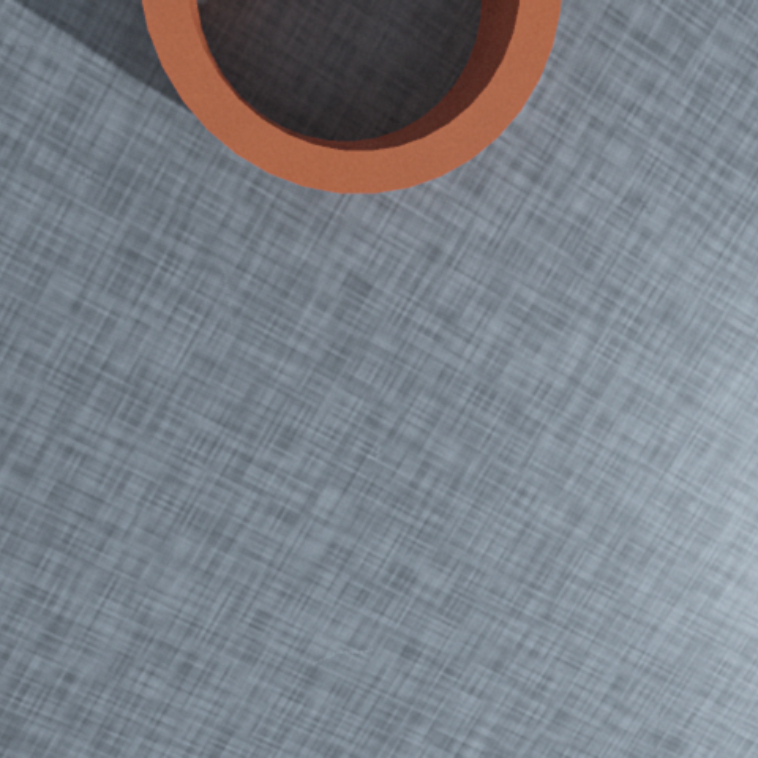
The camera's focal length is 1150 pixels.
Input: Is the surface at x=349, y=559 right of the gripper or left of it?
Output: left
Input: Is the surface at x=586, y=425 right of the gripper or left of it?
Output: right
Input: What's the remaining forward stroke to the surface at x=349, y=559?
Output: about 0.177 metres
